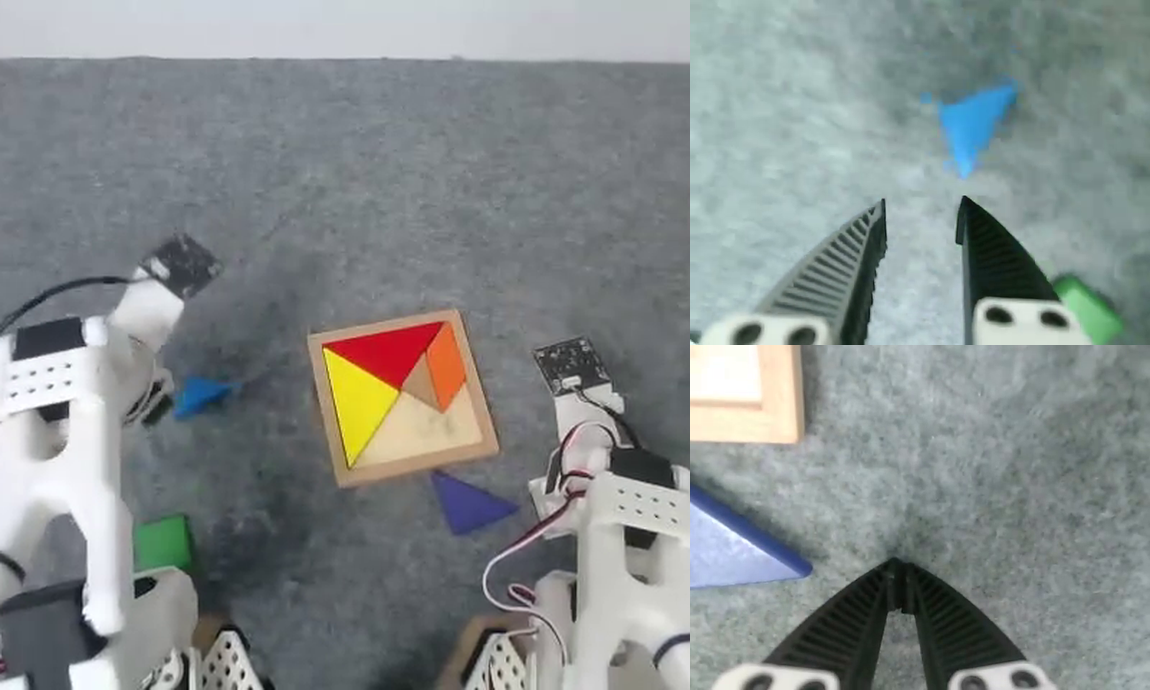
Tell me how far it is between the blue triangle at [973, 126] and the grey mat at [777, 107]. Use centimeters. Use a full sentence. Answer: In the real scene, the blue triangle at [973, 126] and the grey mat at [777, 107] are separated by 9.3 centimetres, point to point.
What distance separates the blue triangle at [973, 126] from the camera (centimeters)? Use a full sentence. Answer: Seen from the camera, the blue triangle at [973, 126] lies at a depth of 14.5 centimetres.
Camera-to-grey mat at [777, 107] range (centimeters)? Use a full sentence. Answer: The camera is separated from the grey mat at [777, 107] by 15.7 centimetres.
Where along the depth axis is the point at [1104, 31], counting from the camera (centimeters)? Use a full sentence. Answer: From the viewpoint of this photo, the point at [1104, 31] is 12.6 centimetres away.
Would you say the point at [892, 265] is behind the point at [1076, 91], depth-wise, from the camera's view? Reply YES or NO. Answer: YES.
Range to the point at [832, 96] (centimeters)? Use a full sentence. Answer: The z-distance from the camera to the point at [832, 96] is 15.0 centimetres.
The point at [765, 124]: less than 9.3 centimetres from camera? Reply YES or NO. Answer: NO.
If I drew a straight line from the point at [1076, 91] to the point at [765, 124], how long would it be (centimeters)? Use a full sentence. Answer: The distance of the point at [1076, 91] from the point at [765, 124] is about 14.2 centimetres.
